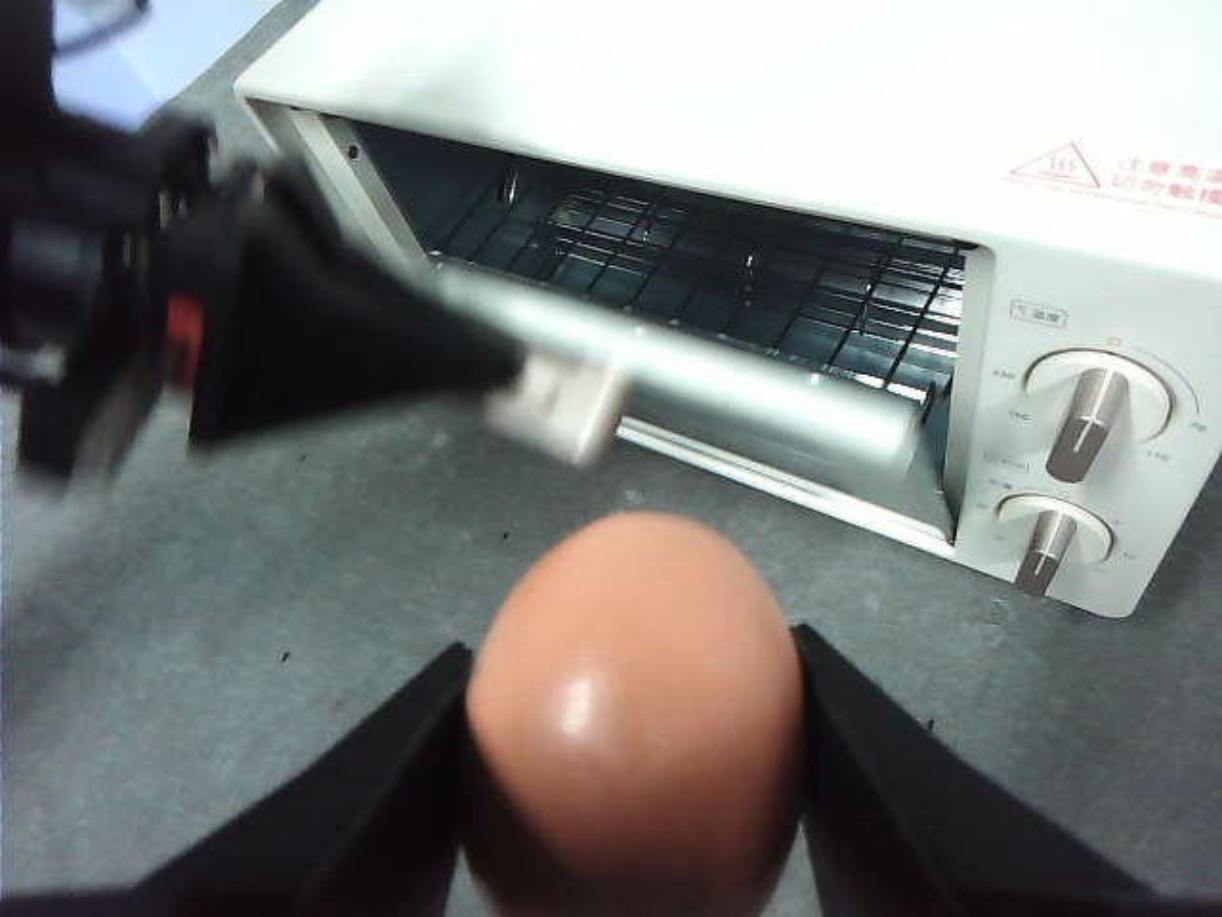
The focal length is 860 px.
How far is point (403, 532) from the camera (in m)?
0.456
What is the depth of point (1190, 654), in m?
0.334
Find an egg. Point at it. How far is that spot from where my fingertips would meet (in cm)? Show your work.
Where the fingertips would meet: at (633, 662), depth ≈ 12.3 cm
Egg: at (634, 774), depth ≈ 9.2 cm
Forward = object depth − fingertip depth = 9.2 − 12.3 = -3.1 cm
Right of the fingertips ≈ 0.0 cm
Down from the fingertips ≈ 0.4 cm
Total distance = √(forward² + right² + down²) = √((-3.1)² + 0.0² + 0.4²) = 3.1 cm
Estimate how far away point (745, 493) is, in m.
0.420
